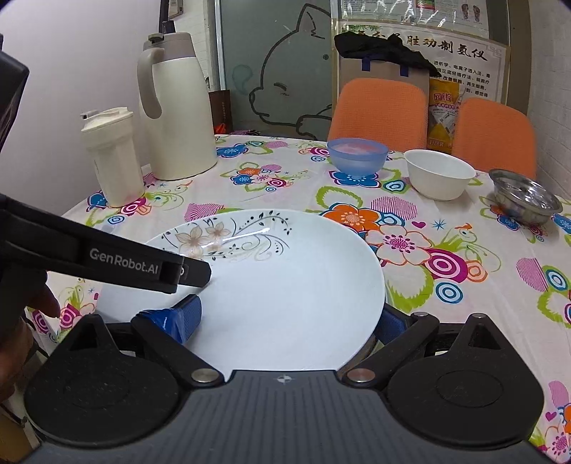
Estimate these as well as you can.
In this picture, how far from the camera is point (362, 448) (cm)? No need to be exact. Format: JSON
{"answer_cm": 3}
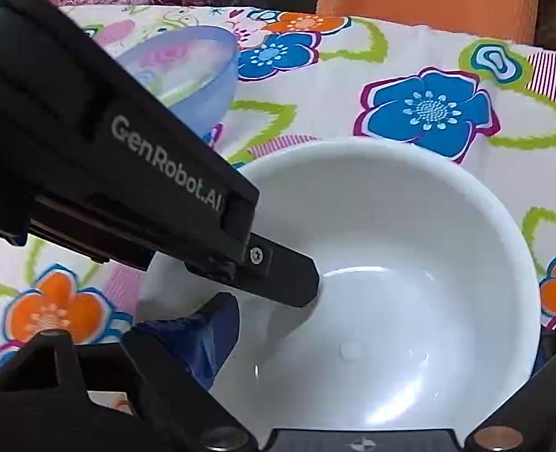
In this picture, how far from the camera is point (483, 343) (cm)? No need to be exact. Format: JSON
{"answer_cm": 11}
